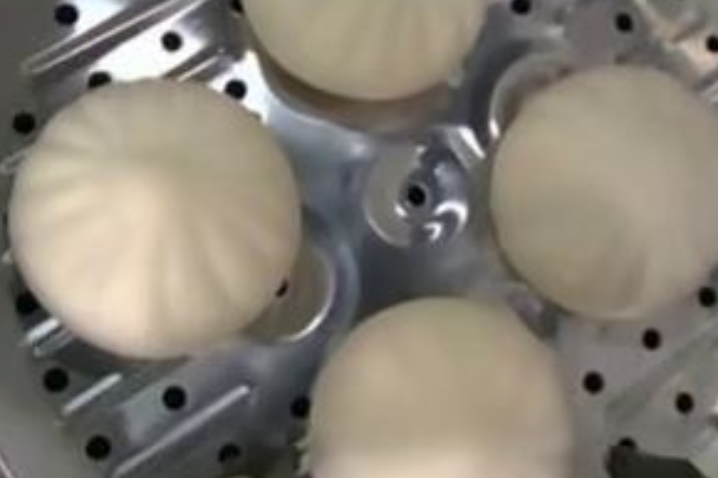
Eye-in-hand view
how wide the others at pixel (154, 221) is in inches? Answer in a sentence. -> The others at pixel (154, 221) measures 2.9 in across.
